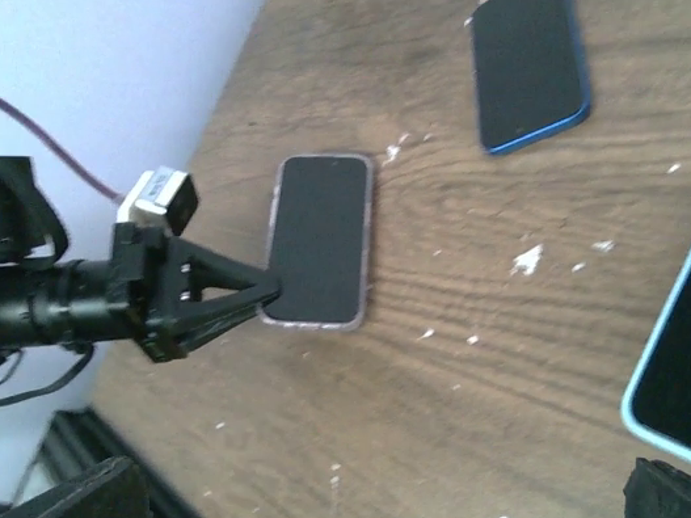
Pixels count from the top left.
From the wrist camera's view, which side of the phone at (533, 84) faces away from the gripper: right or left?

right

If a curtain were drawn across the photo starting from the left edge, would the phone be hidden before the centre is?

no

